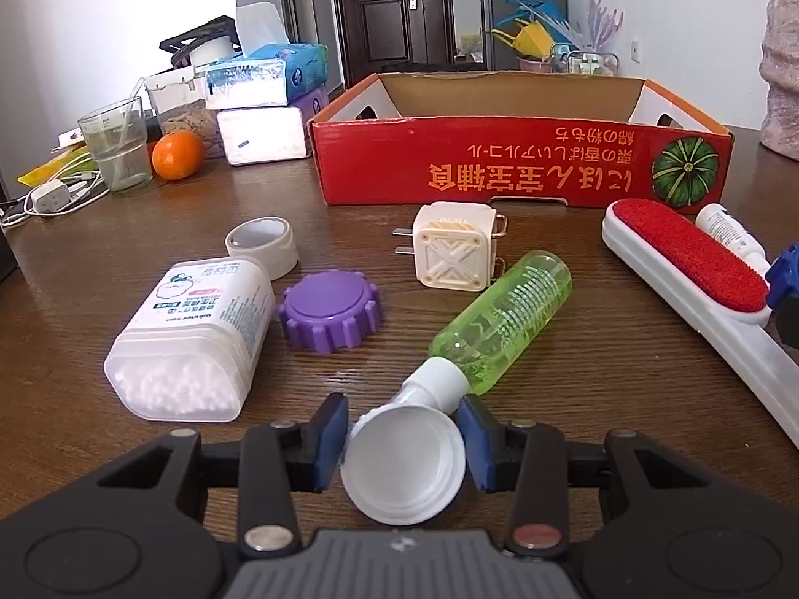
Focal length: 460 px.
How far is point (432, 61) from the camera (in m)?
4.284
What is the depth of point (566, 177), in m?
0.318
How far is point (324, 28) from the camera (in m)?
3.785
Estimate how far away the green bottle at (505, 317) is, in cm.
20.7
